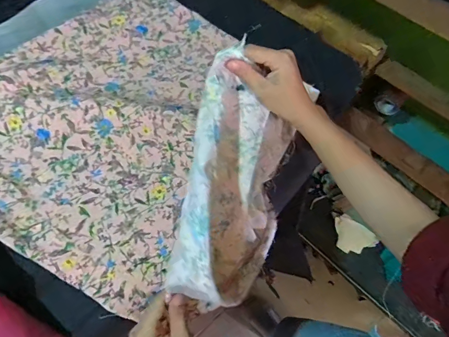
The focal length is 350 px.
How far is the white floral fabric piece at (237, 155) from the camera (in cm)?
40.9
